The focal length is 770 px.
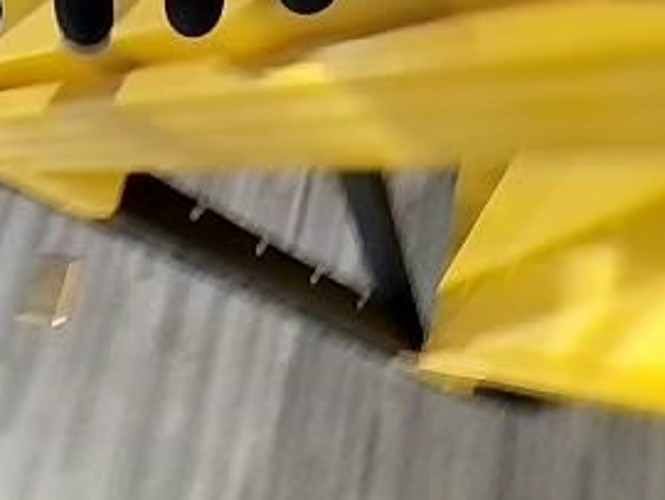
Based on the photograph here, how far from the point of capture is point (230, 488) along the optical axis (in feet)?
3.090

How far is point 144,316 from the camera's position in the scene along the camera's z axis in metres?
1.058

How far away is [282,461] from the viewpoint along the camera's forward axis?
3.076 ft

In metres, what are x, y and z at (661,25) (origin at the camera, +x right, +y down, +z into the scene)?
(0.057, -0.040, 0.152)

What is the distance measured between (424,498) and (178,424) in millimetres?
301

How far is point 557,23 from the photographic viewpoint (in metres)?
0.158

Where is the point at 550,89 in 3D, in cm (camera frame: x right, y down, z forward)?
(4.2, -3.2, 16.6)

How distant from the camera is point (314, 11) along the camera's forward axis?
160 mm

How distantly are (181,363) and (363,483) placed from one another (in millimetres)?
268

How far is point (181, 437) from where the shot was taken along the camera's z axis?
3.217 feet

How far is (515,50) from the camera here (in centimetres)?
16.1

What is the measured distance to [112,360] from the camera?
1047 mm

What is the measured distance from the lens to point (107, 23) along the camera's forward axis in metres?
0.170

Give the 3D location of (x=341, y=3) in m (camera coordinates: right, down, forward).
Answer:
(0.002, -0.056, 0.178)

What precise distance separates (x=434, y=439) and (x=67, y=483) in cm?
46.4
